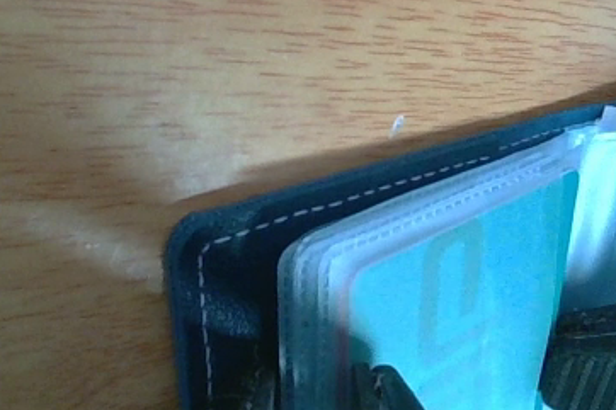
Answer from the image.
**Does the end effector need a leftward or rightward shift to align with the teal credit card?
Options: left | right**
right

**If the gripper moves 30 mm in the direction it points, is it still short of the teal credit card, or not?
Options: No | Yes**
No

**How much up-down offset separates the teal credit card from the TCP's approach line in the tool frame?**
Up by 6 mm.

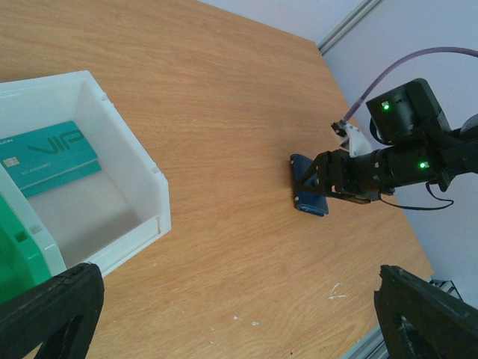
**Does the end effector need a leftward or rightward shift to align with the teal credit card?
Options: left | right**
left

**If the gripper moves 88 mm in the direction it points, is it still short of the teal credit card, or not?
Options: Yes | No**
Yes

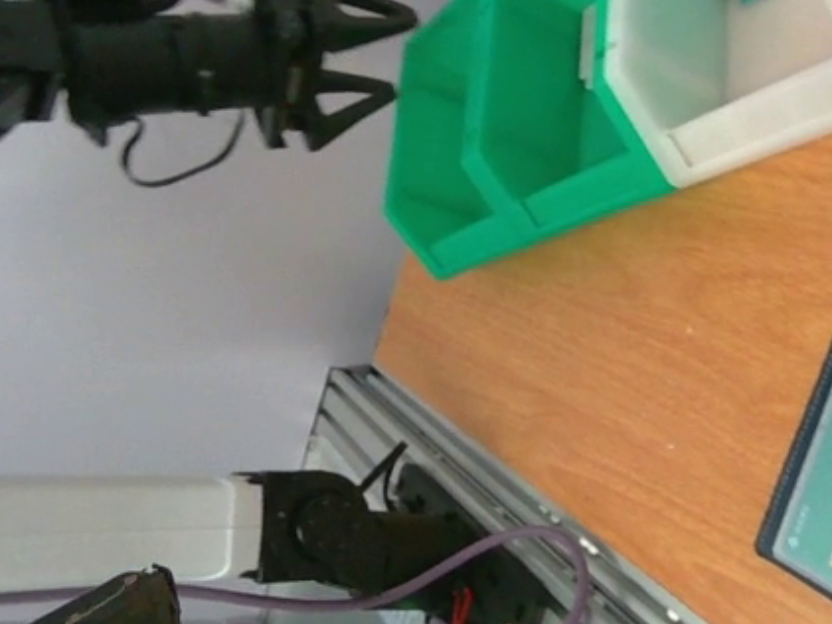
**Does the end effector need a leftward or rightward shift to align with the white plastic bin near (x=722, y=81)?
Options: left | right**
right

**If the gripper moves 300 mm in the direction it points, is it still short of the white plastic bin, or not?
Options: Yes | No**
Yes

